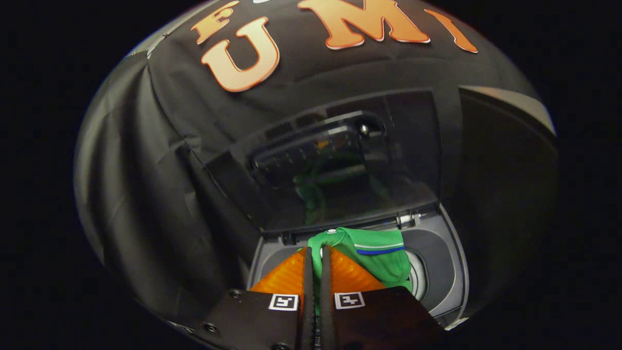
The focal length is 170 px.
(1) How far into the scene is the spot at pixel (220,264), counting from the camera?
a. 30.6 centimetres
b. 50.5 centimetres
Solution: b
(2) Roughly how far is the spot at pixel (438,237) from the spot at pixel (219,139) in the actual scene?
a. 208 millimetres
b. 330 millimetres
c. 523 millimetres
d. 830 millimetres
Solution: d
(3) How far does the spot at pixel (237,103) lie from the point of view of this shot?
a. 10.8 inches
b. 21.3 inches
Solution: b
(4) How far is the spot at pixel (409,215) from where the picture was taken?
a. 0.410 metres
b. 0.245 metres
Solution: b
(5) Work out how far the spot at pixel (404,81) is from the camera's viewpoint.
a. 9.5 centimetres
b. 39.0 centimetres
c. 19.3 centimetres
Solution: b
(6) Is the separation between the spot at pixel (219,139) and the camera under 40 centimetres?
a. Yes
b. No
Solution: b
